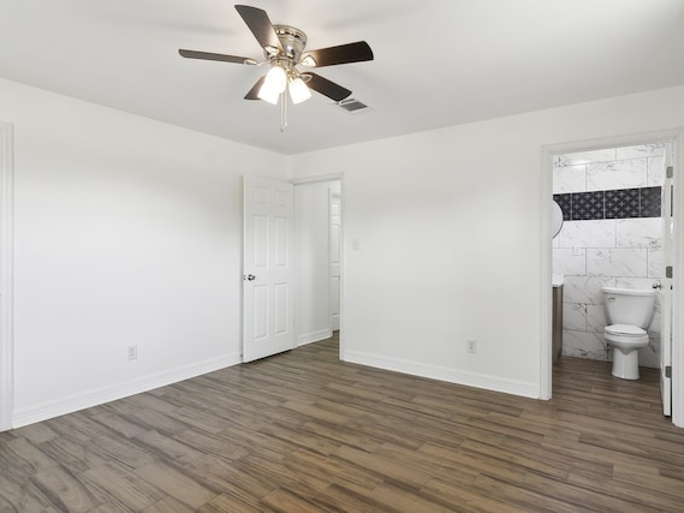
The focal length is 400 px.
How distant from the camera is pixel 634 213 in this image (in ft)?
13.9

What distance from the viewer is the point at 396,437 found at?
2.65m

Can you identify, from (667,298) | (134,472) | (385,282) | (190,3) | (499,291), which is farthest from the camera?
(385,282)

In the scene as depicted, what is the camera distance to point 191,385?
12.3 ft

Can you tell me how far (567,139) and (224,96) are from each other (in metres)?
2.72

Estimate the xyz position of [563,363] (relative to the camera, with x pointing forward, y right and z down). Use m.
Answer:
(4.31, 2.41, 1.17)

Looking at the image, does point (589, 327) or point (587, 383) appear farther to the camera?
point (589, 327)

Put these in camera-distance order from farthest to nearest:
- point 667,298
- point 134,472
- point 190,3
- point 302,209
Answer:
point 302,209 > point 667,298 > point 134,472 > point 190,3

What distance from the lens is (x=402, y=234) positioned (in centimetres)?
409

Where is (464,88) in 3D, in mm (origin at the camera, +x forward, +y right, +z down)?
(2863, 883, -1209)

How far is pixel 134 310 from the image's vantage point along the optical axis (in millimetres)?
3565

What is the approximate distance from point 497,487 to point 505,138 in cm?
269

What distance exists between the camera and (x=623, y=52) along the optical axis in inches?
90.1

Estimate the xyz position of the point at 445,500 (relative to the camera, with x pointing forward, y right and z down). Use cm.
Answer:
(198, 51, 121)

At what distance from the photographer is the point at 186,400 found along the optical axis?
337cm

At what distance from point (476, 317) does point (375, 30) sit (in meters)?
2.53

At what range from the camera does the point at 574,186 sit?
4.60m

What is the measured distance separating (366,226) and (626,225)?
2.84m

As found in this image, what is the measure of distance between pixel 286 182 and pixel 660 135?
11.8 feet

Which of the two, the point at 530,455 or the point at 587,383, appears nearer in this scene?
the point at 530,455

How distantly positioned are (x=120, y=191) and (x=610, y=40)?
11.9 ft

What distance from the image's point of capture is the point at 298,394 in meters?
3.47
